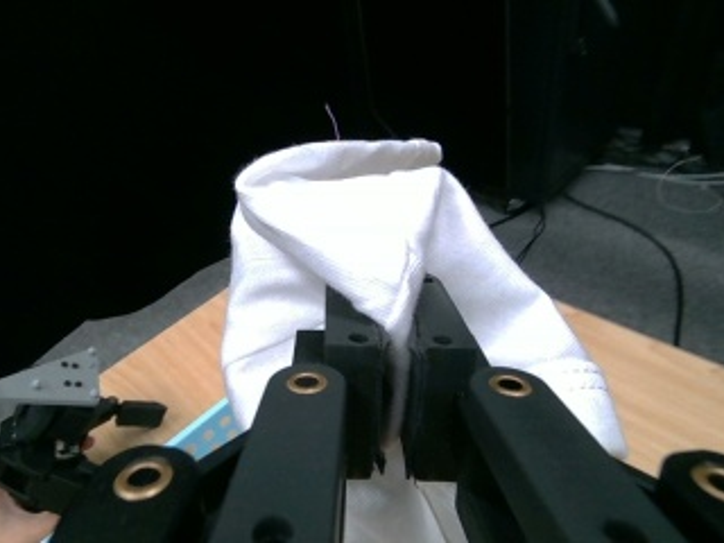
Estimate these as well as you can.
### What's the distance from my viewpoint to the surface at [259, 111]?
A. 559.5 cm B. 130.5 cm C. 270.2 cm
B.

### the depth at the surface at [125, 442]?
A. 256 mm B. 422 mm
B.

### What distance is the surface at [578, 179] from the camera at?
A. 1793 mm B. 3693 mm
A.

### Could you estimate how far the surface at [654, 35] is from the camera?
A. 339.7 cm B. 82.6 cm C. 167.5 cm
C.

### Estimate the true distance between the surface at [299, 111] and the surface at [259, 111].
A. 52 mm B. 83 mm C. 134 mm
C.

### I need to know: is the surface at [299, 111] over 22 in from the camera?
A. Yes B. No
A.

